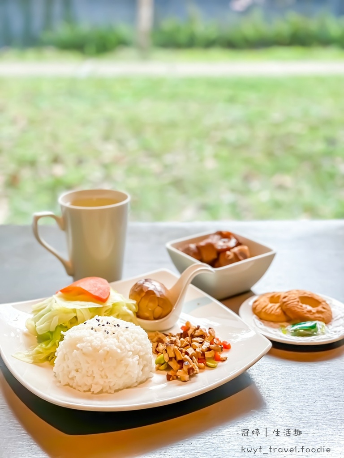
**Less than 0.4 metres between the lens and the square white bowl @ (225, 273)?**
nope

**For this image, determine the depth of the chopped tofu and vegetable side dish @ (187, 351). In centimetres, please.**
79.8 centimetres

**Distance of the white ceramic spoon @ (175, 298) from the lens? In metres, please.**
0.887 metres

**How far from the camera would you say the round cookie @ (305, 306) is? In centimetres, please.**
88.0 centimetres

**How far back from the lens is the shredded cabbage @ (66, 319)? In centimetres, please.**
82.7 centimetres

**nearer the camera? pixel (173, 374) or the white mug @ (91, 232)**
pixel (173, 374)

